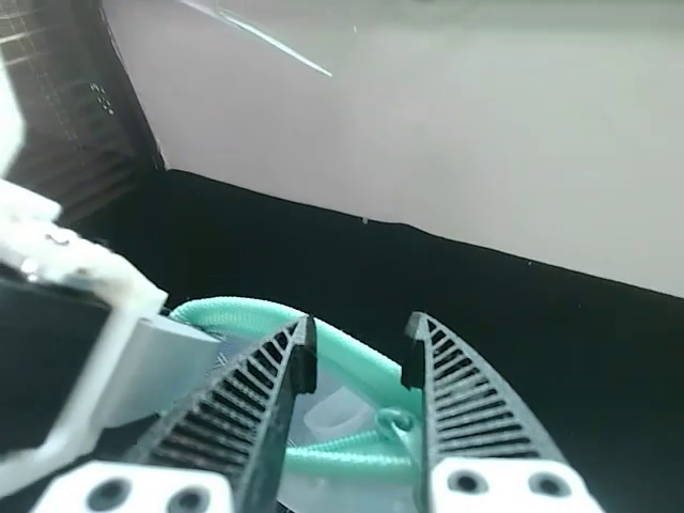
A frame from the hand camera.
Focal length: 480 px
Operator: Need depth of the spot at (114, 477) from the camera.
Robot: It's roughly 7.6 cm from the lens.
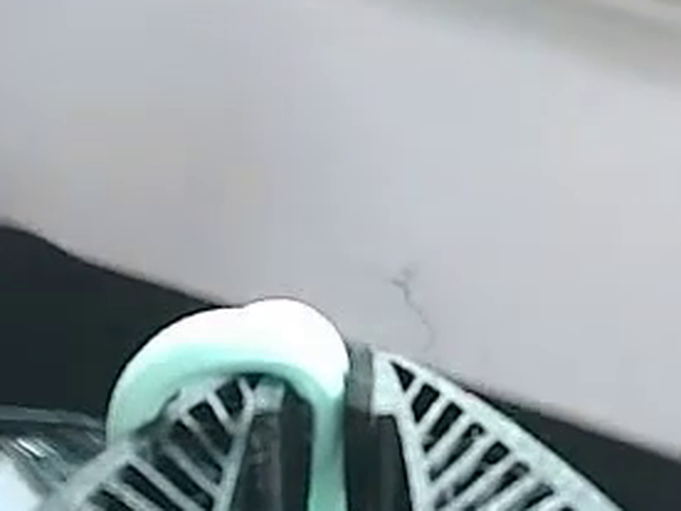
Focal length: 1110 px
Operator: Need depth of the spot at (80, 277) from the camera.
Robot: It's roughly 60.7 cm from the lens.
